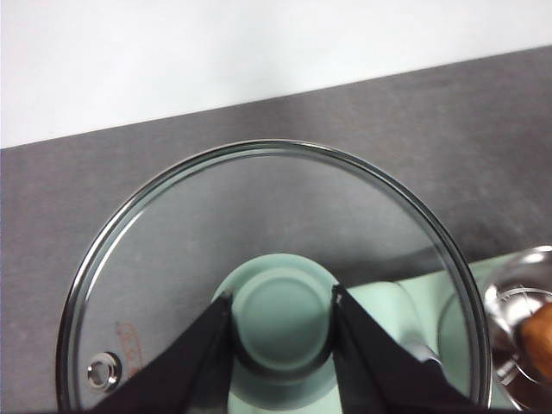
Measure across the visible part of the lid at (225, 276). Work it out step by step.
Physical size ~ 16.1 cm
Edge pixels: (76, 276), (470, 276)
Apparent size = 470 - 76 = 394 px
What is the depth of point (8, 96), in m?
0.467
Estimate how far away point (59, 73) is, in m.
0.459
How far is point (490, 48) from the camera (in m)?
0.613
